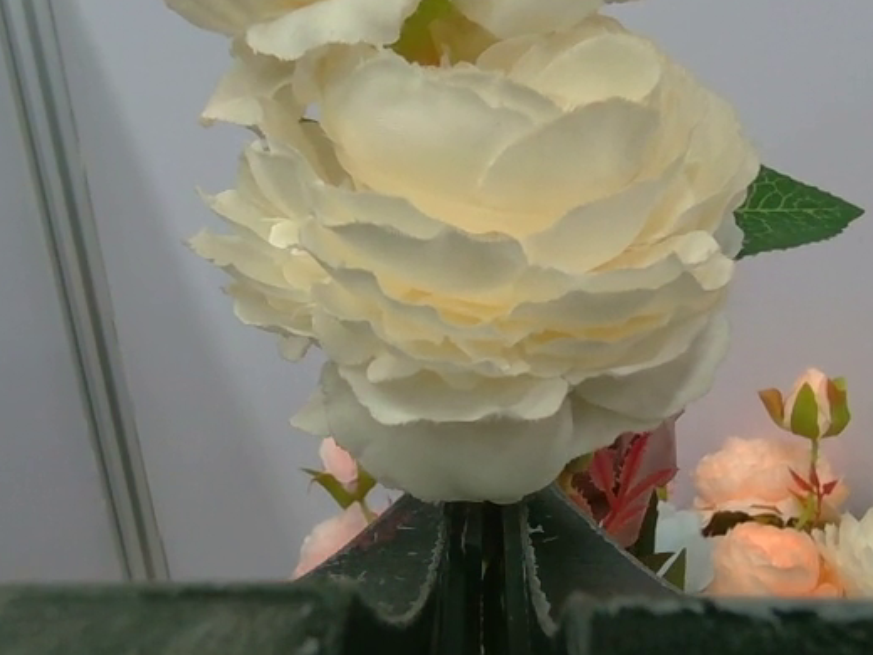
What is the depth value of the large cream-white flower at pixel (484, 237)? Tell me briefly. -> About 7.9 cm.
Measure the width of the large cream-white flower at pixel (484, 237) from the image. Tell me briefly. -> roughly 6.4 cm
